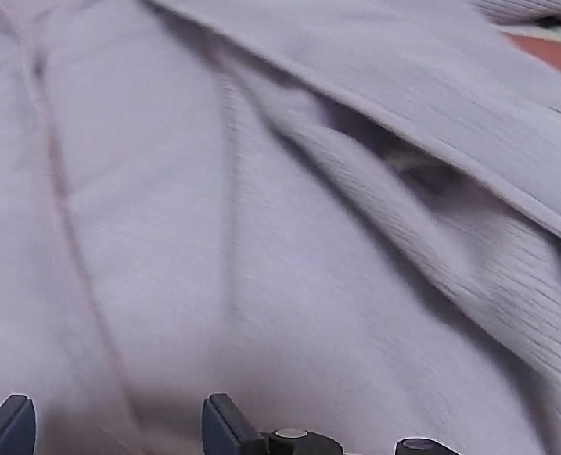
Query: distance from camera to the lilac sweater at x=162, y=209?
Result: Looks like 26.0 centimetres.
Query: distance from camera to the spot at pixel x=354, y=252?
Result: Looks like 22.8 centimetres.
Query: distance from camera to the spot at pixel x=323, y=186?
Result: Looks like 24.8 centimetres.
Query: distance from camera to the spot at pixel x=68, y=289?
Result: Looks like 23.7 centimetres.
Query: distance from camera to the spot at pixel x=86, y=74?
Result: Looks like 34.7 centimetres.
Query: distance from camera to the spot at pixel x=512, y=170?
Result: Looks like 18.7 centimetres.
